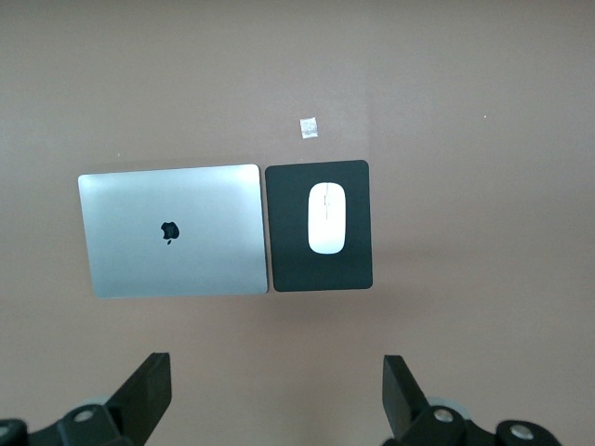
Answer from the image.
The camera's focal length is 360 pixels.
**I want to know how far the mat @ (289, 233) is from the camera.
a. 0.283 meters
b. 0.406 meters
c. 0.582 meters
d. 0.834 meters**
c. 0.582 meters

**How far away does the surface at (580, 164) sit from the point where this was shot?
a. 0.926 meters
b. 0.534 meters**
b. 0.534 meters

**From the camera, how far is the surface at (171, 39)?
a. 0.128 meters
b. 0.550 meters
c. 1.142 meters
d. 0.265 meters**
b. 0.550 meters

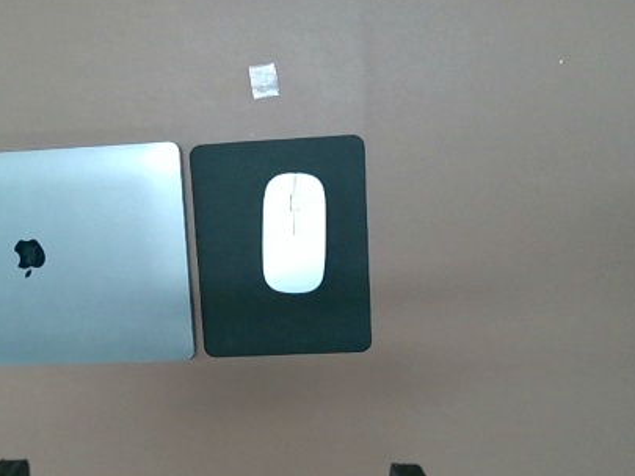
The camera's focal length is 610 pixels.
**I want to know how far the surface at (220, 38) is from the camera.
a. 0.316 meters
b. 0.549 meters
c. 0.182 meters**
b. 0.549 meters

**How far away does the mouse @ (292, 230) sit from the point where this was shot?
a. 0.574 meters
b. 0.262 meters**
a. 0.574 meters

**From the camera, how far is the mat @ (228, 273)?
a. 2.158 meters
b. 0.299 meters
c. 1.116 meters
d. 0.577 meters**
d. 0.577 meters

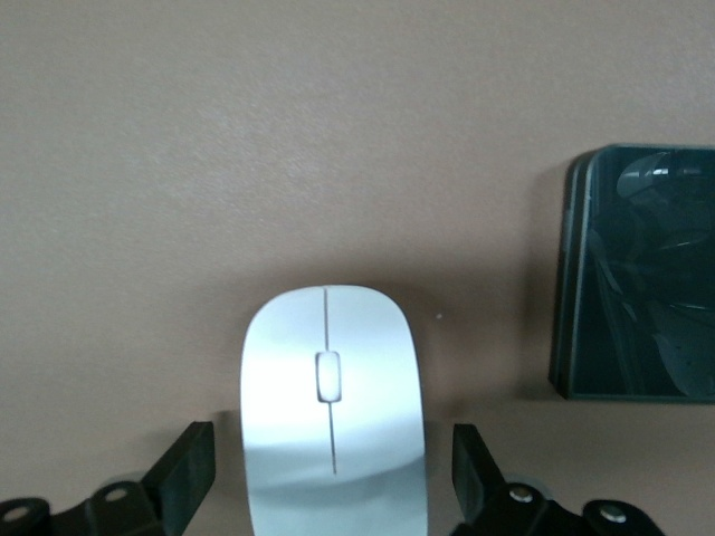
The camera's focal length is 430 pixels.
**I want to know how far the white mouse @ (333, 414) is from the camera.
a. 0.279 meters
b. 0.065 meters
c. 0.134 meters**
c. 0.134 meters

**How far away does the surface at (124, 450) sit from the point where this was shot?
a. 0.074 meters
b. 0.158 meters
c. 0.109 meters**
b. 0.158 meters

**From the camera, how far is the surface at (626, 133)?
a. 0.145 meters
b. 0.288 meters**
a. 0.145 meters

